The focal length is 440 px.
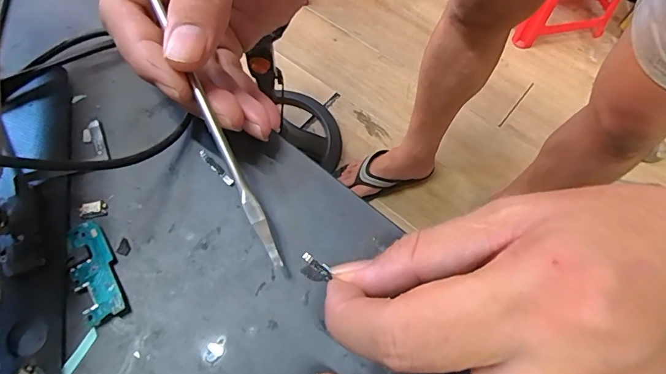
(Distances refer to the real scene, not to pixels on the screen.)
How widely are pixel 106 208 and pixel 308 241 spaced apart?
91mm

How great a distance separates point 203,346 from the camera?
0.170 m

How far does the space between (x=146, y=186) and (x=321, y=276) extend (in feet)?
0.299

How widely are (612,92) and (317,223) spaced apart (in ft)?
1.769

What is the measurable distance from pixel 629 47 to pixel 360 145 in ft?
2.138

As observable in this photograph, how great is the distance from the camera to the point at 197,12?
0.569ft

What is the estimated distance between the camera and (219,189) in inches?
7.91

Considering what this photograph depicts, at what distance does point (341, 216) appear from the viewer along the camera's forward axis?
0.645 feet

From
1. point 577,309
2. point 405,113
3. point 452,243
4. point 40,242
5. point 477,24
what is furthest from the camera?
point 405,113

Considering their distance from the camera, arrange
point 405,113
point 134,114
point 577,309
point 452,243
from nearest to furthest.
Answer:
point 577,309 < point 452,243 < point 134,114 < point 405,113

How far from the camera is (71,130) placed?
211 mm

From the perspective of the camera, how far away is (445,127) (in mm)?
939

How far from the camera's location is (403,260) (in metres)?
0.161

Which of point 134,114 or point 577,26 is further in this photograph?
point 577,26

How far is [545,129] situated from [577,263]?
1195 millimetres

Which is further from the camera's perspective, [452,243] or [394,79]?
[394,79]

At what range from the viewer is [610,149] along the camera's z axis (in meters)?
0.622

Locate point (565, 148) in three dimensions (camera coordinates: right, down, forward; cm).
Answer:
(38.0, -6.3, 71.3)

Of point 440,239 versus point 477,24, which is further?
point 477,24

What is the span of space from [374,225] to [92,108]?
152 mm

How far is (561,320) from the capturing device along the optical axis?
0.355 ft

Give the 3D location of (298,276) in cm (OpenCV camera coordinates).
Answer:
(-1.4, 3.8, 18.4)

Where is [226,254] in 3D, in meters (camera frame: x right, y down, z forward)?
(-0.046, 0.029, 0.187)
